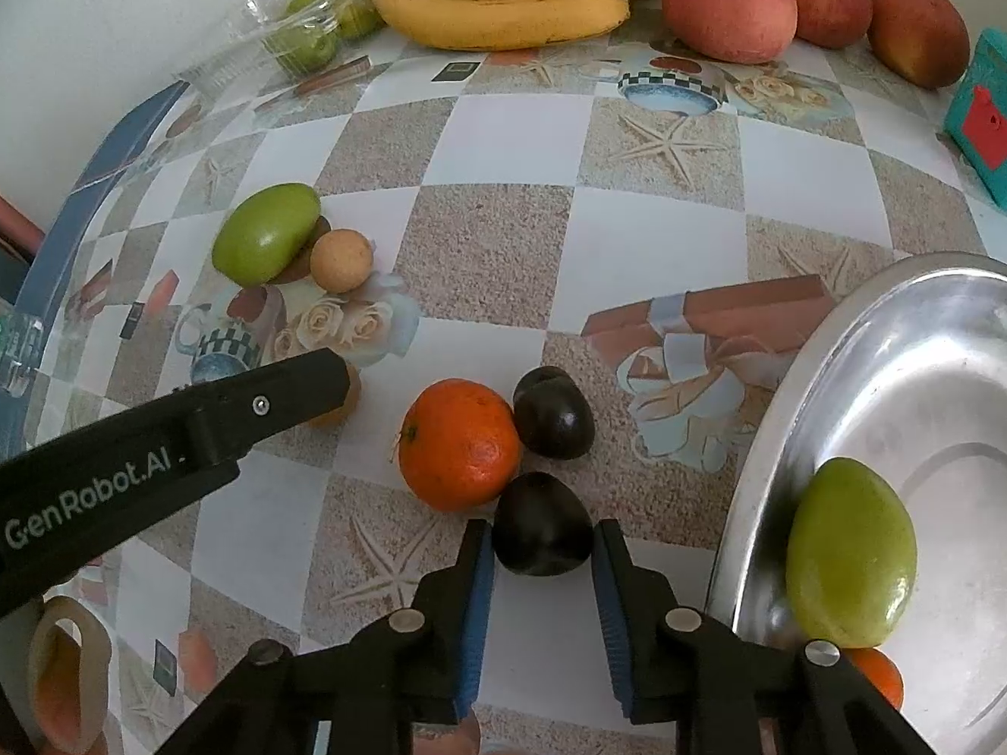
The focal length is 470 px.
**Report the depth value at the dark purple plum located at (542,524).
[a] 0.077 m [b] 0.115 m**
[b] 0.115 m

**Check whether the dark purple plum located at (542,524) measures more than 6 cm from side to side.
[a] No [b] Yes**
[a] No

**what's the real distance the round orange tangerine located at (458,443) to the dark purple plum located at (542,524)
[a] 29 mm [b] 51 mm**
[a] 29 mm

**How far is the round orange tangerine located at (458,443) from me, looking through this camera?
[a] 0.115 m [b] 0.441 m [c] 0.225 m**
[a] 0.115 m

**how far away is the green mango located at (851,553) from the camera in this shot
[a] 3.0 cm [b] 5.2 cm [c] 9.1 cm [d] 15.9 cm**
[c] 9.1 cm

